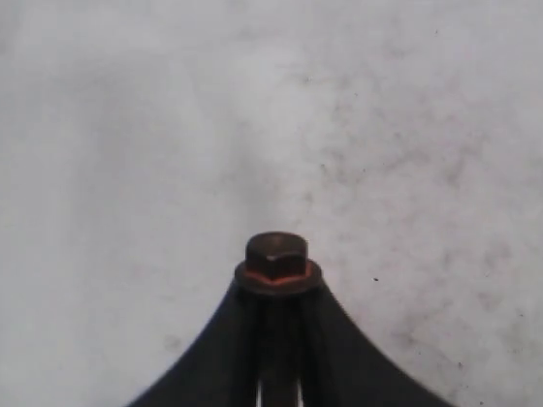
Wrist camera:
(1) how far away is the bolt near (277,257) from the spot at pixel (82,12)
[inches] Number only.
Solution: 11.6
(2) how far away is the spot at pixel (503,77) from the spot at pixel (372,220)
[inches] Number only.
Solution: 4.6
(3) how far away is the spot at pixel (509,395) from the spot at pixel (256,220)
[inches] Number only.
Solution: 6.7
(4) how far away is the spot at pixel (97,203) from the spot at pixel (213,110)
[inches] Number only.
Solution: 3.8
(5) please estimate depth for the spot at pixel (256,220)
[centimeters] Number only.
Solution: 29.4
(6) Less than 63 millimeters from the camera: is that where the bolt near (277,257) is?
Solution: no
